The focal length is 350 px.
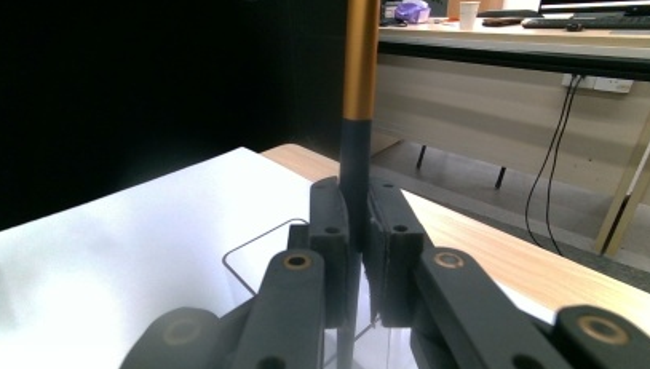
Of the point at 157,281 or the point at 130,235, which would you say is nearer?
the point at 157,281

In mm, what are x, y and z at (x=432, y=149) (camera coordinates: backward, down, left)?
(-2105, -212, -646)

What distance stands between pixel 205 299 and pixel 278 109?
1.213 meters

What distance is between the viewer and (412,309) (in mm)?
78

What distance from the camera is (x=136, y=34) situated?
92.5 centimetres

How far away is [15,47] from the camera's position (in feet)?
2.383

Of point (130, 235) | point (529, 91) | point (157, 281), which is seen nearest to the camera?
point (157, 281)

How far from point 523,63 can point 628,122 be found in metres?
0.480

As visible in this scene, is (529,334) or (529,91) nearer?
(529,334)

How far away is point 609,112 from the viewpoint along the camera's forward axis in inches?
42.73

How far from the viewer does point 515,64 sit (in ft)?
2.933

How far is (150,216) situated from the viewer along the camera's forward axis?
1.407ft

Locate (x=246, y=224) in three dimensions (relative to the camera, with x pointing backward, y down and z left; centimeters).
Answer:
(-40.6, 4.7, 9.2)

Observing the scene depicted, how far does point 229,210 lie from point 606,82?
1194 mm

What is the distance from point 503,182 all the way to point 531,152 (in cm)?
47.4

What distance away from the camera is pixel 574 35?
105.1 centimetres

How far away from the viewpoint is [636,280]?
3.827 ft

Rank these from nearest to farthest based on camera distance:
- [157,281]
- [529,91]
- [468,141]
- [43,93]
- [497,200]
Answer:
[157,281] < [43,93] < [529,91] < [468,141] < [497,200]

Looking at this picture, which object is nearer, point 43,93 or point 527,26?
point 43,93

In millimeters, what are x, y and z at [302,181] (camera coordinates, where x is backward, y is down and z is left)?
(-488, -4, 31)

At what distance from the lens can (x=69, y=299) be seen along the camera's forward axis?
0.315 metres

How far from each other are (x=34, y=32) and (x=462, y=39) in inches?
49.75

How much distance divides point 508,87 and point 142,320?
53.14 inches
